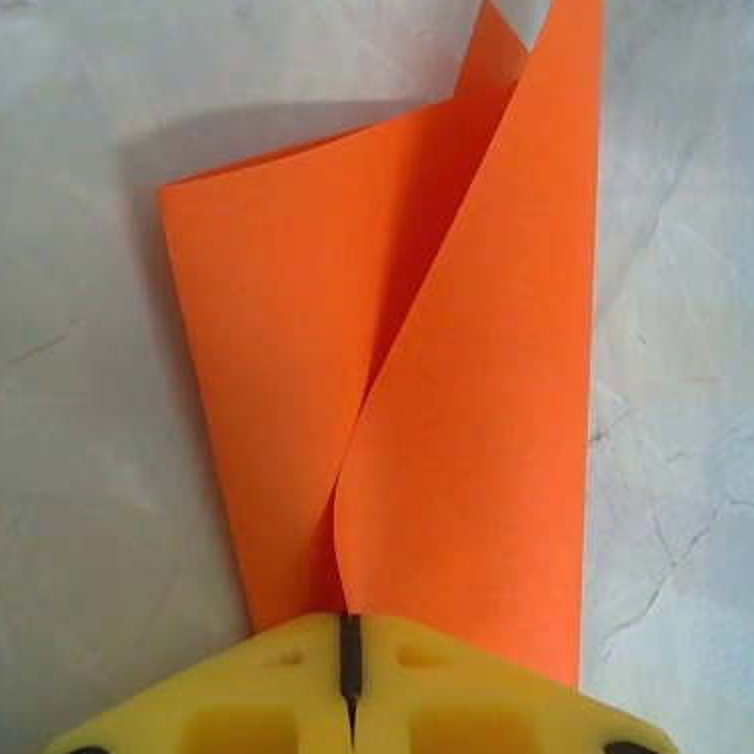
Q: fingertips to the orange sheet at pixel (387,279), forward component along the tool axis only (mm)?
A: It's 17 mm.
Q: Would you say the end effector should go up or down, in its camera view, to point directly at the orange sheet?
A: Needs to go up.
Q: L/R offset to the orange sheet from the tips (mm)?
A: Estimate: 4 mm right.
